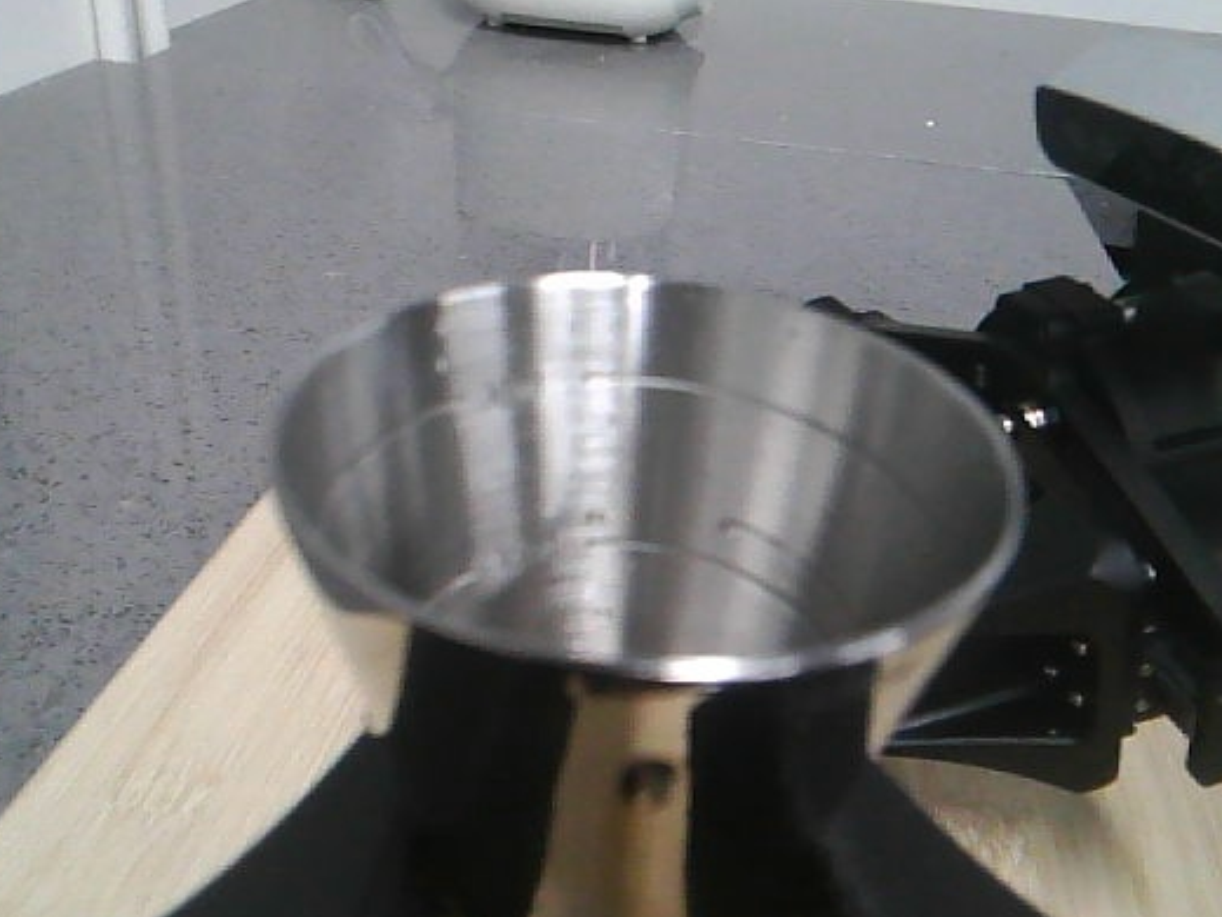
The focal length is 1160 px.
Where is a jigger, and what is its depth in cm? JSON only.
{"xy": [680, 532], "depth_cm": 10.1}
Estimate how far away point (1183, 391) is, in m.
0.235
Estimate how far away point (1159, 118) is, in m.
0.212
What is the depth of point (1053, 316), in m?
0.244
